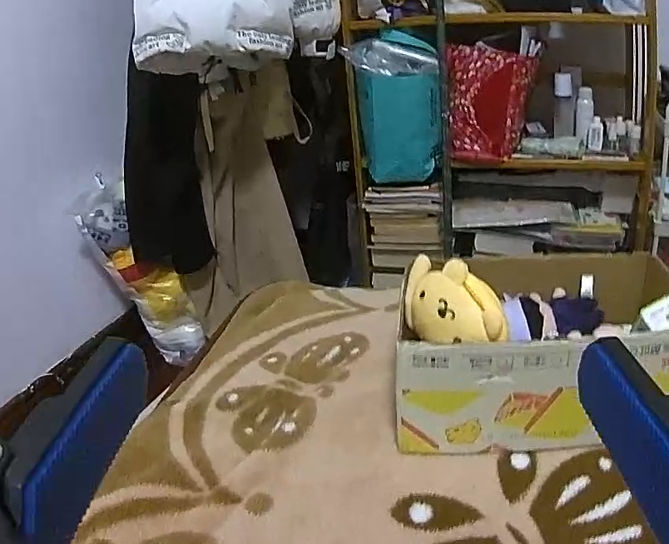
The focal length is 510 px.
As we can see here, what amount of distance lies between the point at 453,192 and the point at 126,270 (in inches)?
31.03

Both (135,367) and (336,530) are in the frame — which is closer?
(135,367)

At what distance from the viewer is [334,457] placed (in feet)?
1.329

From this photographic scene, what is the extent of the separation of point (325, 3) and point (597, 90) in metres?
0.726

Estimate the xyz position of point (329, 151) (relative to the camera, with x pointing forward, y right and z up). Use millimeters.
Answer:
(1272, -13, 303)

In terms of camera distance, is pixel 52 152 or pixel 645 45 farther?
pixel 52 152

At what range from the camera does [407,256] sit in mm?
1223

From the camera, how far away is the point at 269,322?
2.097 feet

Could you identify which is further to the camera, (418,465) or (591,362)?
(418,465)

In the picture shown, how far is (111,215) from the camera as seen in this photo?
3.585 ft

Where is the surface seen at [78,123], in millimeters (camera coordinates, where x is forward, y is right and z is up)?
(1089, -621, 333)

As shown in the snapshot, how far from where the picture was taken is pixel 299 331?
607 millimetres

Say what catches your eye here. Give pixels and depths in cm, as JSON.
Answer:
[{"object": "yellow plush", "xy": [452, 302], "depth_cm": 37.2}]

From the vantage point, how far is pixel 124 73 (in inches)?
46.57

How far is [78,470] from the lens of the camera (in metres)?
0.079

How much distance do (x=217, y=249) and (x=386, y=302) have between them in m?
0.663

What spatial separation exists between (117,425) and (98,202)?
3.748 feet

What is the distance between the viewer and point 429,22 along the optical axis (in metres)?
0.981
